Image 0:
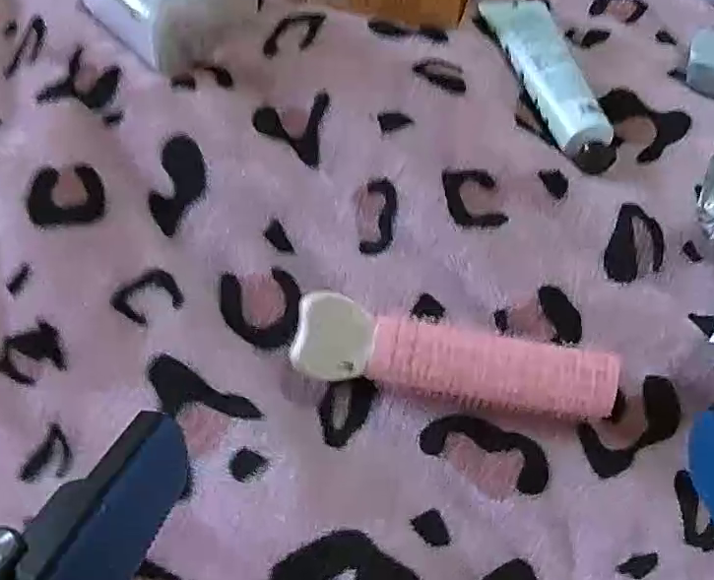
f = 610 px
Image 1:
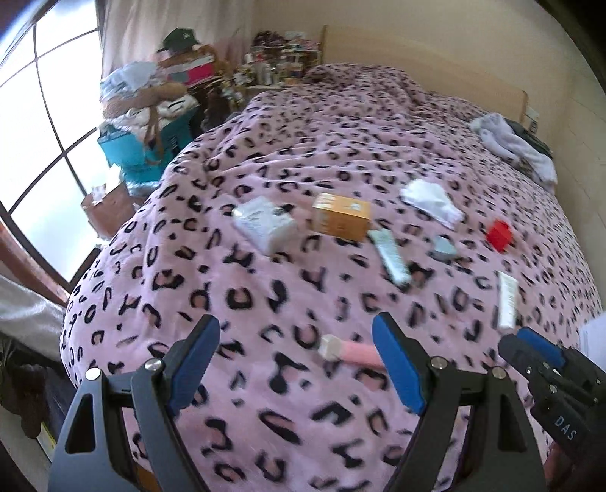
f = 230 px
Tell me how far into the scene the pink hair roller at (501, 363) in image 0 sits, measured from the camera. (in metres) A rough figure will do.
Its depth is about 0.19 m.
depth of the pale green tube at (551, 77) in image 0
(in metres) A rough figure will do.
Around 0.25 m.
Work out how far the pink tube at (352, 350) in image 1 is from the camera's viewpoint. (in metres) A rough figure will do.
Close to 0.23 m.
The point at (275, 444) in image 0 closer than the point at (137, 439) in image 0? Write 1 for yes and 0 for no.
0
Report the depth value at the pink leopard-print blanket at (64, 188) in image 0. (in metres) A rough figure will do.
The pink leopard-print blanket at (64, 188) in image 0 sits about 0.23 m away.
